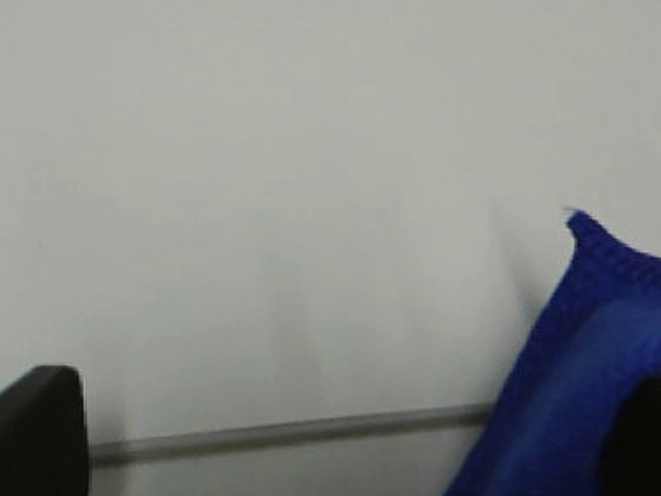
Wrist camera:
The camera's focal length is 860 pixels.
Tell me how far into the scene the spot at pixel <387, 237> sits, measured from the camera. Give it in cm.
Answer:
19.3
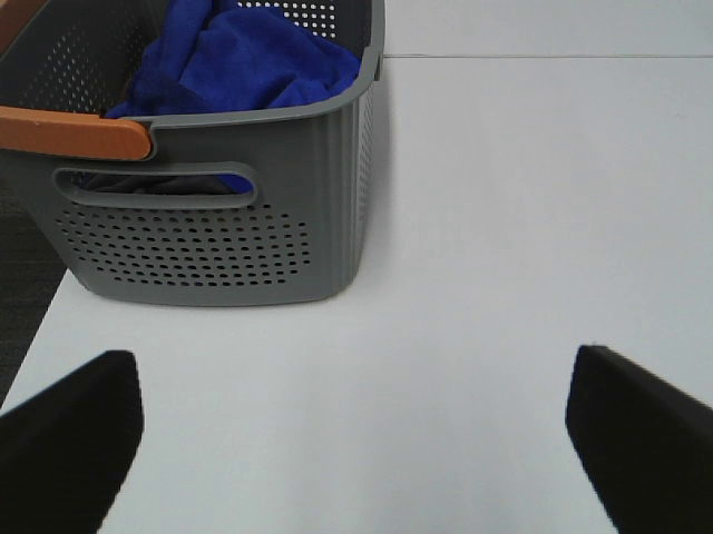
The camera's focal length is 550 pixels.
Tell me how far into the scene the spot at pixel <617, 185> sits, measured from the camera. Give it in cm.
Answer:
53.3
